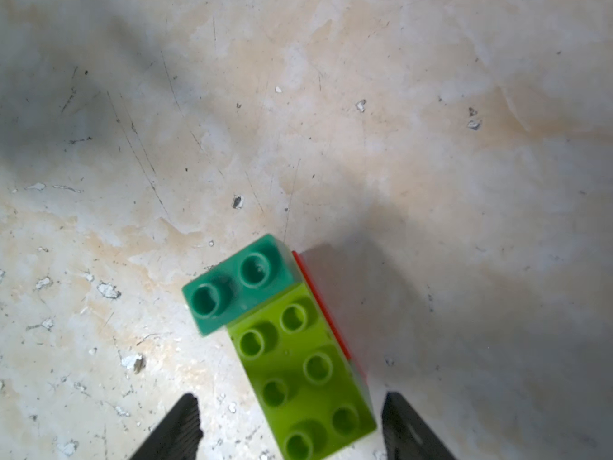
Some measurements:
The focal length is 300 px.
Before I pick it up, is the green brick at x=315, y=403 wider than 1.5 centimetres? yep
At what distance from the camera does the green brick at x=315, y=403 appear? approximately 9 centimetres
